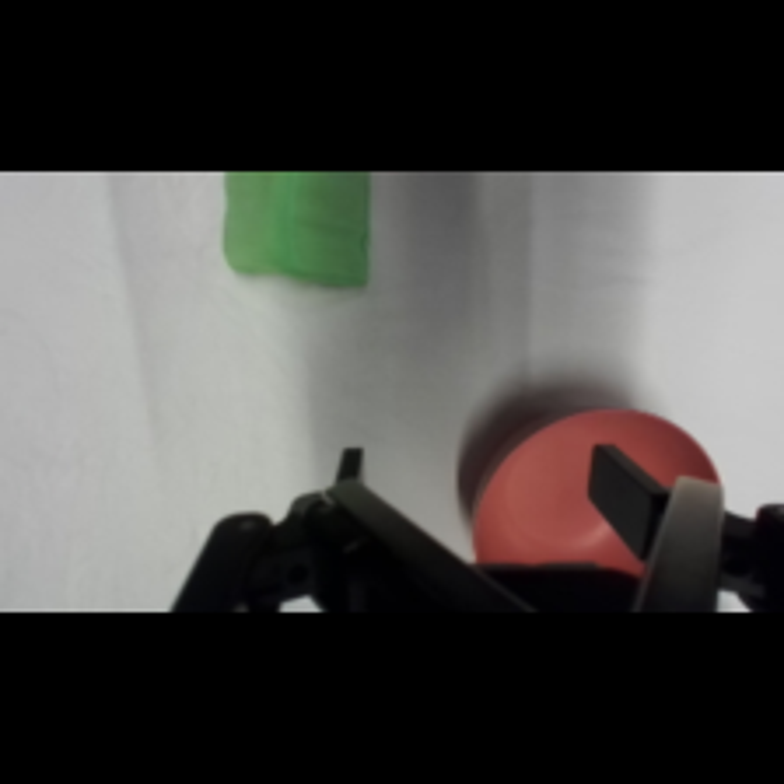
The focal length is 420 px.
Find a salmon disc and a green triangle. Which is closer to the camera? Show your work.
Salmon disc: pixel (561, 481), depth ≈ 34.3 cm
Green triangle: pixel (299, 229), depth ≈ 27.0 cm
Compare the depths: 27.0 < 34.3
Closer: green triangle
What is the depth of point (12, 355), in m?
0.311
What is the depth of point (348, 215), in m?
0.286
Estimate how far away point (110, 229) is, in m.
0.295
